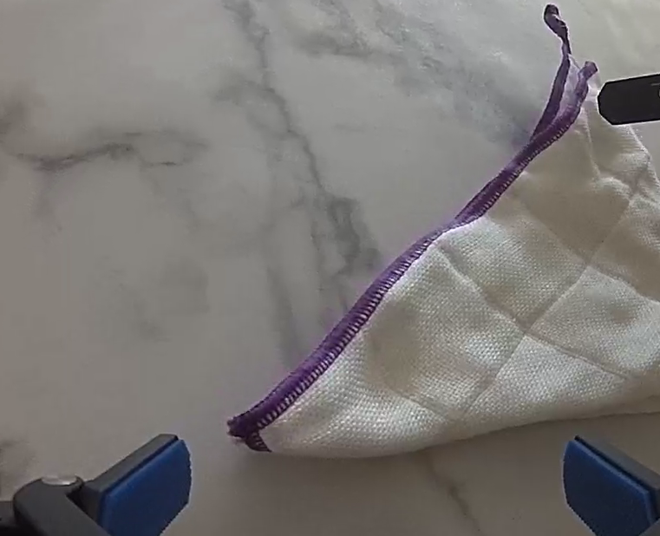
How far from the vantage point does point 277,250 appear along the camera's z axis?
22.5 cm

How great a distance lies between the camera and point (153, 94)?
24.8 centimetres

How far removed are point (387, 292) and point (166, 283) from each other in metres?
0.07

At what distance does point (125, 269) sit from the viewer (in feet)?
0.68

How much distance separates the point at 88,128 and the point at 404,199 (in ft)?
0.41

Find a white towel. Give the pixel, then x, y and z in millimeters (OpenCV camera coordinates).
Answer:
(524,299), at (69, 11, 222)

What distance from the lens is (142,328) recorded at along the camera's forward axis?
0.20 m

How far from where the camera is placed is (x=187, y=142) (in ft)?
0.79

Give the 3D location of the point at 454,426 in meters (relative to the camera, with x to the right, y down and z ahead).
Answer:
(0.037, 0.048, 0.190)

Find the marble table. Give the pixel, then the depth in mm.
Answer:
(47,126), 228 mm

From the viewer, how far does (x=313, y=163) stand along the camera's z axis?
0.817 feet

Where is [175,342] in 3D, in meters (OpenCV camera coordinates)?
(-0.049, 0.023, 0.200)

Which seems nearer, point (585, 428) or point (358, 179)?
point (585, 428)

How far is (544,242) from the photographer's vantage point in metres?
0.24

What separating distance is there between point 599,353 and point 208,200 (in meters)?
0.15

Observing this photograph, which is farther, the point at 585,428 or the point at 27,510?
the point at 585,428

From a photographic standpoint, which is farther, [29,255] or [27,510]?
[29,255]

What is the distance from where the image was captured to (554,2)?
1.209 ft

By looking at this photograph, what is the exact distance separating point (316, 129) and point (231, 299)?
85 mm
